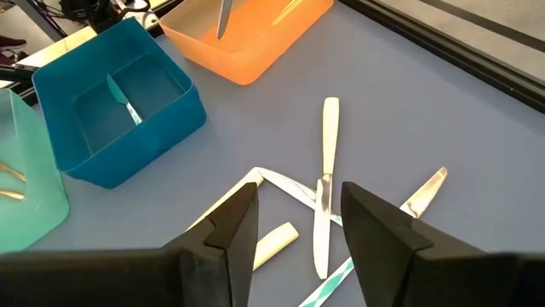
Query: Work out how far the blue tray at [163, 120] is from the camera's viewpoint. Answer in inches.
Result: About 13.4 in.
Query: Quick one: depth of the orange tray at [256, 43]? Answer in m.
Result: 0.374 m from the camera.
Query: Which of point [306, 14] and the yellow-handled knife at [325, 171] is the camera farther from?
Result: Point [306, 14] is more distant.
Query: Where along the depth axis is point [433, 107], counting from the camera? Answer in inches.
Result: Approximately 13.0 in.
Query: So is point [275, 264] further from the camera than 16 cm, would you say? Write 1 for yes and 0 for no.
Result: 1
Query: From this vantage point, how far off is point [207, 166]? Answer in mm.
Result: Estimated at 354 mm.
